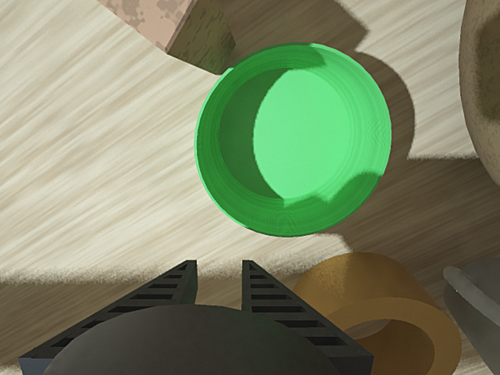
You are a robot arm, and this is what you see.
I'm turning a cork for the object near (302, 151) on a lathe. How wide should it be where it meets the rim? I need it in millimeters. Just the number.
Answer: 98
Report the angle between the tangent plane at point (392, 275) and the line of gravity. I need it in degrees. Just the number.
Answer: 0
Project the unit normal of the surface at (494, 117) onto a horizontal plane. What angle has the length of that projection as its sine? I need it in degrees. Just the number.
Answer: 83
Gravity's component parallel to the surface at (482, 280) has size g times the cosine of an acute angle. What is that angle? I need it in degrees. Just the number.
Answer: 8
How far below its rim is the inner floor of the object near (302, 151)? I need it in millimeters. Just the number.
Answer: 41
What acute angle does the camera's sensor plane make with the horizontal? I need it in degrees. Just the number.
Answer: 20
